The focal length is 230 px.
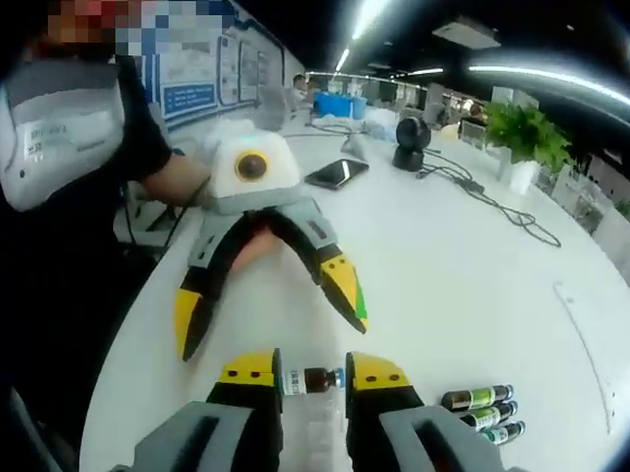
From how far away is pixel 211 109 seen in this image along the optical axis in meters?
2.220

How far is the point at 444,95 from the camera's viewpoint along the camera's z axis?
425.9 cm

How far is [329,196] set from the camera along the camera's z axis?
392 mm

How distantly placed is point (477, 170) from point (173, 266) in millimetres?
916

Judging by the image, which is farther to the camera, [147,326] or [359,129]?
[359,129]

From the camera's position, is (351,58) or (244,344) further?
(351,58)

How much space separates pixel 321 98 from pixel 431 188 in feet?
3.430

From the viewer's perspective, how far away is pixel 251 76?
10.282 feet

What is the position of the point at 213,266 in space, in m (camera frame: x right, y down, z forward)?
(-0.074, 0.022, 0.155)

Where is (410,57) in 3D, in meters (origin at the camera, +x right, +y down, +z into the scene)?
(2.296, -4.432, 4.012)

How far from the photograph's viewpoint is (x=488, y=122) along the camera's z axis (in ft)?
1.726

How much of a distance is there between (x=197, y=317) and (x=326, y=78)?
6585 millimetres

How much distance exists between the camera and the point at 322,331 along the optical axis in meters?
0.183

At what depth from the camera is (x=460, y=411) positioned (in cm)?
10.5

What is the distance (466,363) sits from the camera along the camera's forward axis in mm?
147

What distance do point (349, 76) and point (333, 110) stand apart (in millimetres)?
5100

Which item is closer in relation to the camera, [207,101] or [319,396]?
[319,396]

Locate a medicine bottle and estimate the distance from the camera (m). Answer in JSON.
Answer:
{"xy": [309, 380], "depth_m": 0.127}
